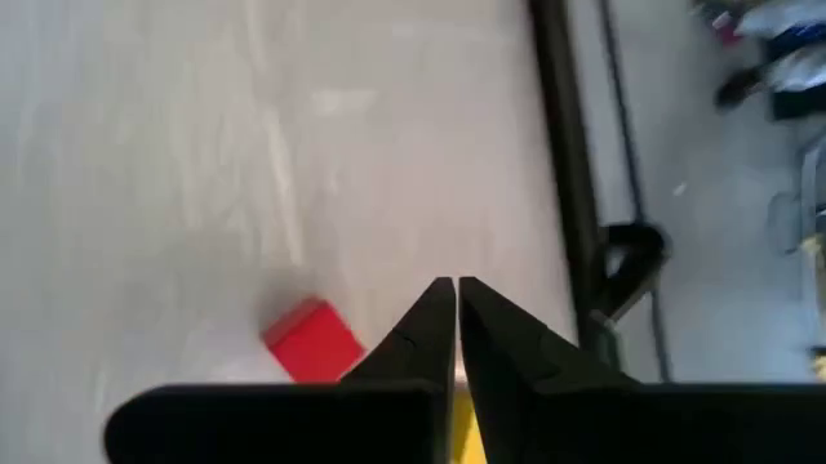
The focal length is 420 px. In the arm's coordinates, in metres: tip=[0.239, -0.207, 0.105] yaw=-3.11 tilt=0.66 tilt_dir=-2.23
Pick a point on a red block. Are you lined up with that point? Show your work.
Red block: pixel (312, 342)
Going straight down, the gripper lands at: (331, 295)
Error right in the picture ~ -0.013 m
Error up in the picture ~ -0.021 m
Picture right, in the arm's axes = (cos(yaw), sin(yaw)) = (cos(-3.11), sin(-3.11)) = (-1.000, -0.032)
Picture up, in the arm's axes = (-sin(yaw), cos(yaw)) = (0.032, -1.000)
Move = error right * picture right + error up * picture up = -0.013 * (-1.000, -0.032) + (-0.021) * (0.032, -1.000) = (0.012, 0.021) m
New position = tip + move = (0.239, -0.207) + (0.012, 0.021) = (0.251, -0.186) m
Length of the move = sqrt(0.012**2 + 0.021**2) = 0.024 m
Lined up (within 0.02 m)? 0.024 >= 0.02, so no
